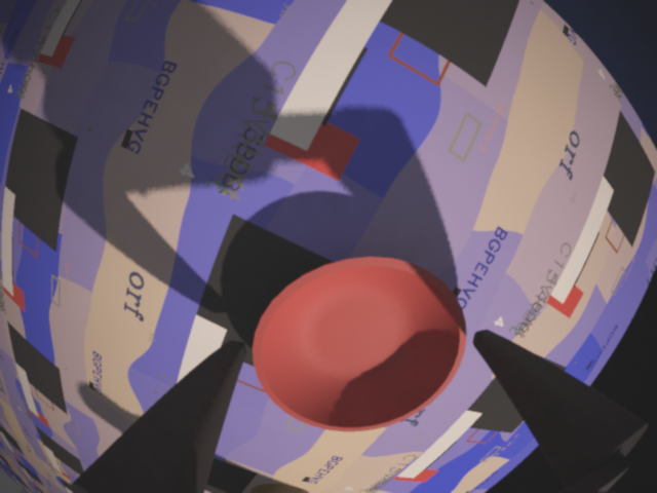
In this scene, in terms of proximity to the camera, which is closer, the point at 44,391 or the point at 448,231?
the point at 448,231

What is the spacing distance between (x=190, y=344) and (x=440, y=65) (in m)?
0.169

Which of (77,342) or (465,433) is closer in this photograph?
(77,342)

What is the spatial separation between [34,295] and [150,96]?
15.1 centimetres

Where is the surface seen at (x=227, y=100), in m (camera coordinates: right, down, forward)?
(-0.039, -0.057, 0.098)

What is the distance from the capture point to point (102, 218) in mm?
107

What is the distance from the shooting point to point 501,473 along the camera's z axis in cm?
17.6

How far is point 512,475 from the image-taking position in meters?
0.351

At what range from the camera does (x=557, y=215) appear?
0.374 ft

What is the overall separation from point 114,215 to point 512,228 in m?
0.183

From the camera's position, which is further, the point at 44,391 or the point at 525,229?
the point at 44,391

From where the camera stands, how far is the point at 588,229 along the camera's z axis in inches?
4.60

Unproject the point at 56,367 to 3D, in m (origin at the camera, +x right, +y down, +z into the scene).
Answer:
(-0.197, 0.087, 0.130)

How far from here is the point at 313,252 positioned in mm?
114

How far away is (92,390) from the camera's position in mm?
134

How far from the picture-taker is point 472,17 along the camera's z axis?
3.52 inches

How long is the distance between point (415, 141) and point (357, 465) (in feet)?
0.635
